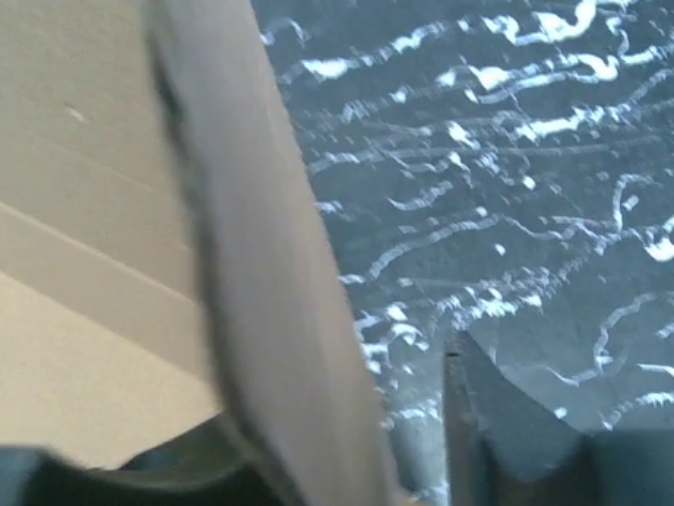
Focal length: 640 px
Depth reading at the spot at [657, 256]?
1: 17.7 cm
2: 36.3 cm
2
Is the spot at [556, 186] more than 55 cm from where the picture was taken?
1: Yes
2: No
2
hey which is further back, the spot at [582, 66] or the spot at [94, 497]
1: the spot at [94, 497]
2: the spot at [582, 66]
2
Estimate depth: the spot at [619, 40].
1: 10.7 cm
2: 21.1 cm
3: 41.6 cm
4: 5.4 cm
3
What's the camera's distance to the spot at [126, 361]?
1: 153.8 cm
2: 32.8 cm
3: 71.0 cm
2
